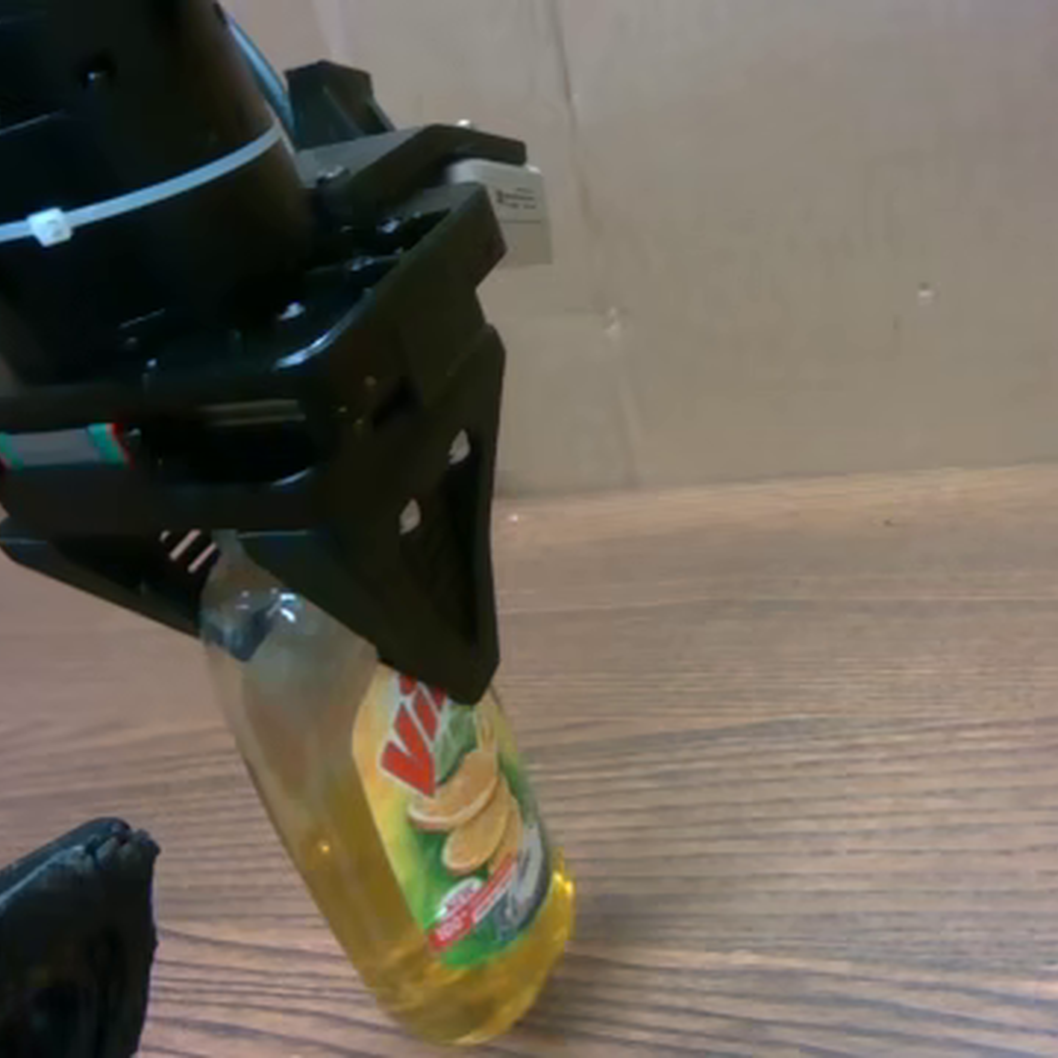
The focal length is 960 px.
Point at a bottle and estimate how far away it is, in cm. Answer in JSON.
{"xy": [386, 774], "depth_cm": 20.1}
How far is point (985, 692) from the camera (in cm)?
40.5
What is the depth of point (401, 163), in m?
0.19
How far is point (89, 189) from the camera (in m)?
0.13
